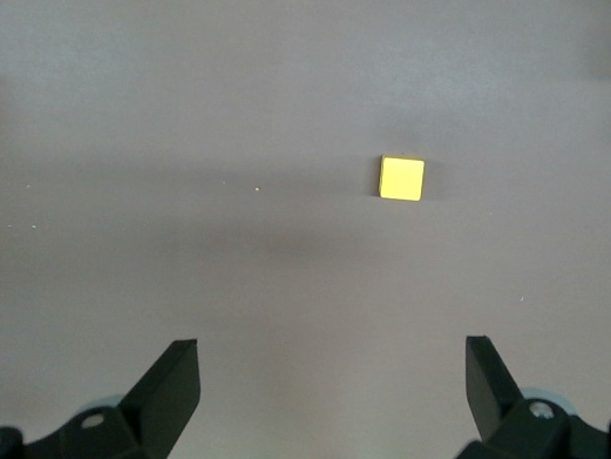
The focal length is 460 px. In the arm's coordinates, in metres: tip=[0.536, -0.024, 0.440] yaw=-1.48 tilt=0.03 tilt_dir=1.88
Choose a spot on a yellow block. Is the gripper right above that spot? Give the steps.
Yellow block: at (400, 171)
Where the gripper would land: (361, 183)
Offset right in the image ≈ 0.048 m
Offset up in the image ≈ 0.020 m
Image right, in the arm's axes = (cos(yaw), sin(yaw)) = (cos(-1.48), sin(-1.48)) = (0.091, -0.996)
Image up, in the arm's axes = (-sin(yaw), cos(yaw)) = (0.996, 0.091)
Move = offset right × image right + offset up × image up = 0.048 × (0.091, -0.996) + 0.020 × (0.996, 0.091) = (0.024, -0.046) m
New position = tip + move = (0.536, -0.024) + (0.024, -0.046) = (0.560, -0.070) m
Distance to move = √(0.024² + (-0.046)²) = 0.052 m
Lined up (within 0.02 m)? 0.052 ≥ 0.02, so no
